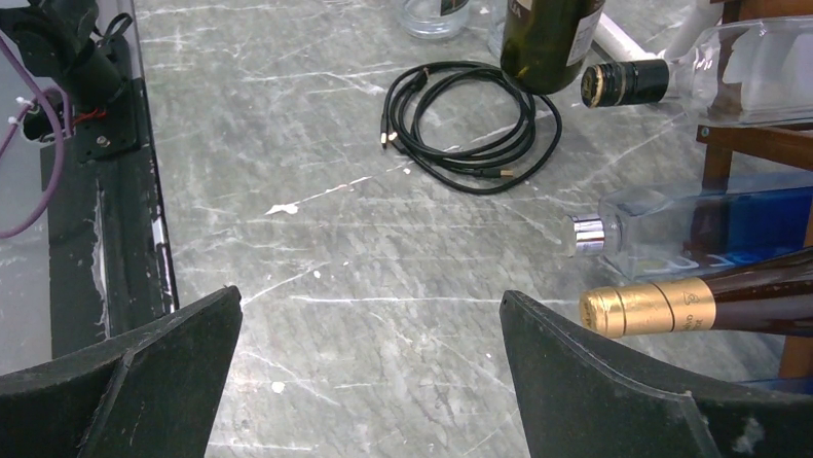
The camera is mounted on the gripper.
In the camera image, which way does the gripper travel when it goes straight from the black cap @ column 621, row 82 over to the dark wine bottle @ column 753, row 297: right or left?
right
If the box drawn around the dark wine bottle @ column 753, row 297 is expanded until it covers the black cap @ column 621, row 82 too, which vertical edge of the box stays where it was, the right or left one?
right
Were the photo printed and hung upside down on a wall, which of the black cap @ column 621, row 82 or the dark wine bottle @ column 753, row 297 would be seen nearer the ceiling?
the dark wine bottle
